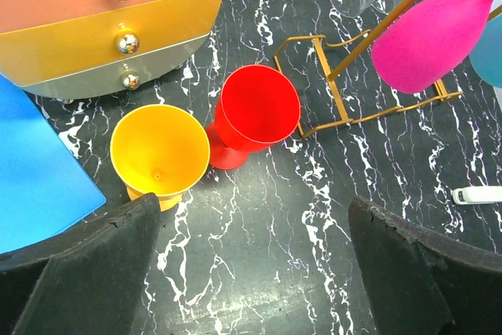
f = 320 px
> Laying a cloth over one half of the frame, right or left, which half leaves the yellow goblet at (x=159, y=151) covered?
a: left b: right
a
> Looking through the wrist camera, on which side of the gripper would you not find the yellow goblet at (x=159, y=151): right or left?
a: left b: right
b
